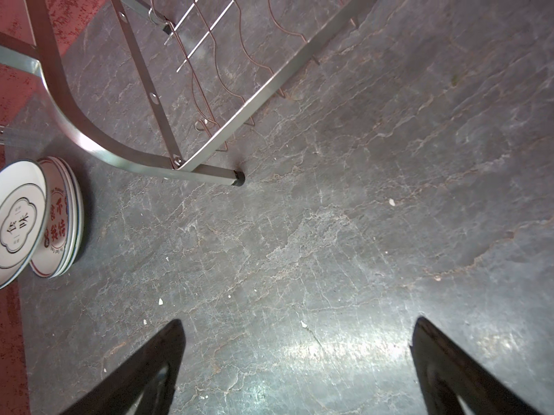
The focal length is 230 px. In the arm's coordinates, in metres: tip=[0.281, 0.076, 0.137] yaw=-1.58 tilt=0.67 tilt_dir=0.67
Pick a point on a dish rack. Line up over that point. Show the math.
Dish rack: pixel (36, 59)
Where the gripper would land: (360, 270)
Error right in the image ≈ -0.161 m
Error up in the image ≈ 0.136 m
Image right, in the arm's axes = (cos(yaw), sin(yaw)) = (cos(-1.58), sin(-1.58)) = (-0.009, -1.000)
Image up, in the arm's axes = (-sin(yaw), cos(yaw)) = (1.000, -0.009)
Move = error right · image right + error up · image up = -0.161 · (-0.009, -1.000) + 0.136 · (1.000, -0.009) = (0.137, 0.160) m
New position = tip + move = (0.281, 0.076) + (0.137, 0.160) = (0.418, 0.236) m
Length of the move = √(0.137² + 0.160²) = 0.211 m
Lined up before the move (within 0.02 m)? 0.211 ≥ 0.02, so no
